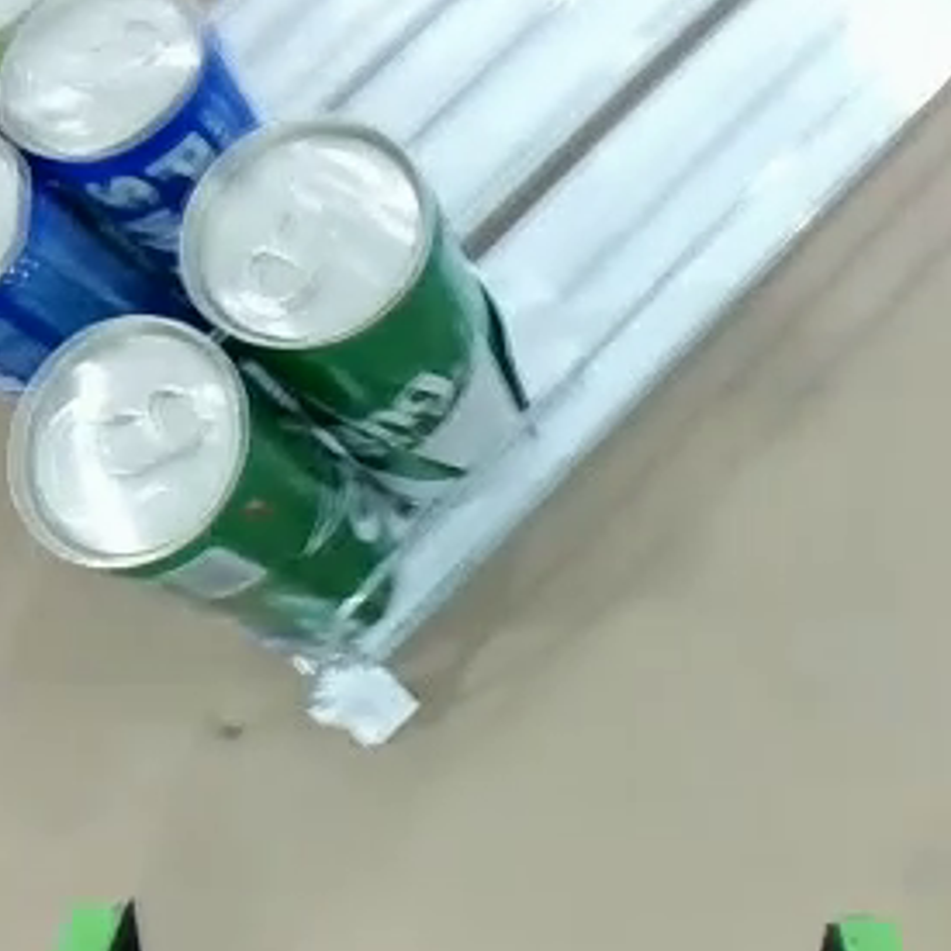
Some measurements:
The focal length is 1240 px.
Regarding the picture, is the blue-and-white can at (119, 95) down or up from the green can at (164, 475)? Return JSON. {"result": "up"}
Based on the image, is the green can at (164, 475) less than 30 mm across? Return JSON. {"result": false}
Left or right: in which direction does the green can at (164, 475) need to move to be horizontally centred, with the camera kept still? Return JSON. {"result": "right"}
